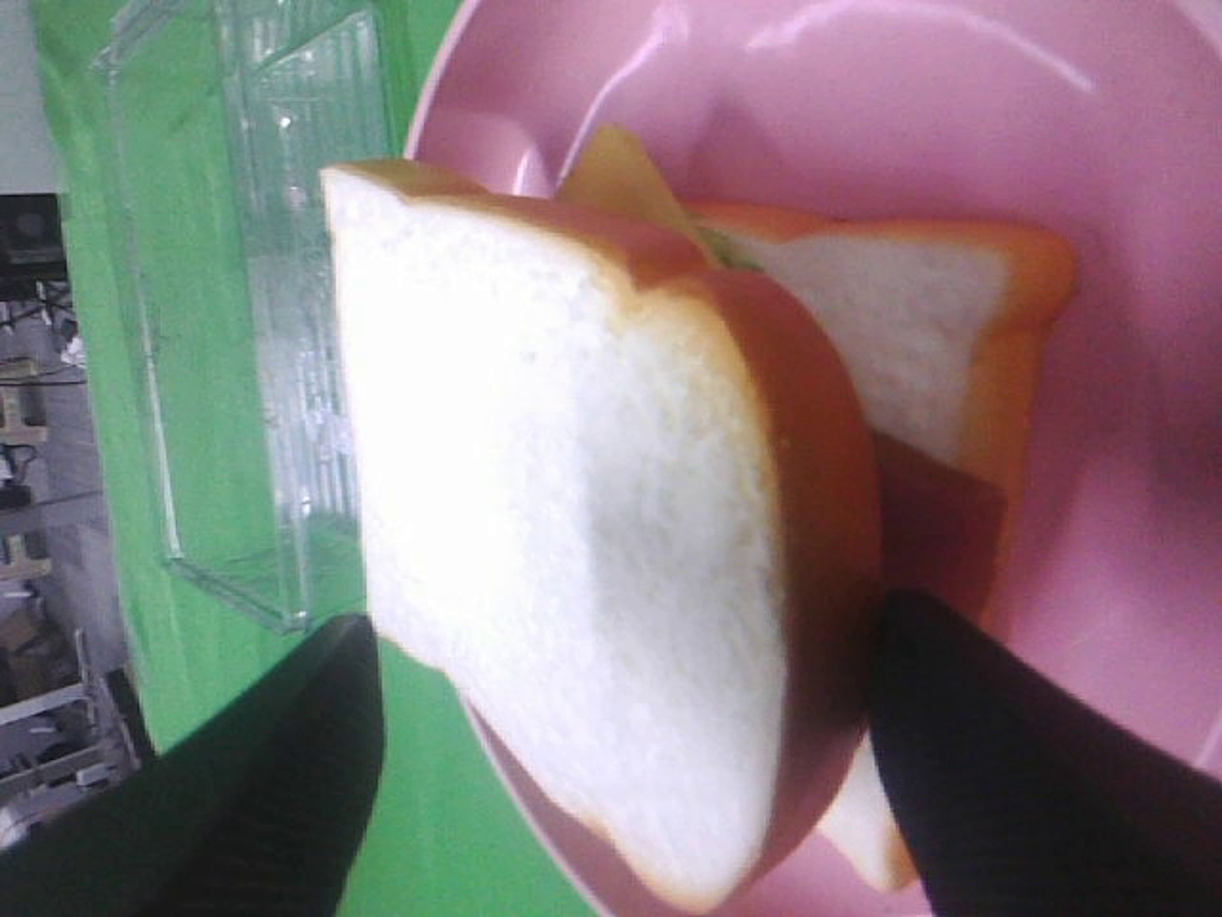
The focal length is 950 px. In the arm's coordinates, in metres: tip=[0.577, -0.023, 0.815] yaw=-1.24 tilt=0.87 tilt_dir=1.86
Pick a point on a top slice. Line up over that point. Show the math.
Top slice: pixel (575, 537)
Going straight down, the gripper lands at: (666, 646)
Gap right in the picture ≈ -0.022 m
Gap up in the picture ≈ 0.007 m
Picture right, in the arm's axes = (cos(yaw), sin(yaw)) = (cos(-1.24), sin(-1.24)) = (0.325, -0.946)
Picture up, in the arm's axes = (-sin(yaw), cos(yaw)) = (0.946, 0.325)
Move = gap right × picture right + gap up × picture up = -0.022 × (0.325, -0.946) + 0.007 × (0.946, 0.325) = (-0.001, 0.023) m
Target = tip + move = (0.577, -0.023) + (-0.001, 0.023) = (0.576, 0.000) m
Length of the move = √((-0.001)² + 0.023²) = 0.023 m
Lined up before moving (within 0.02 m)? 0.023 ≥ 0.02, so no
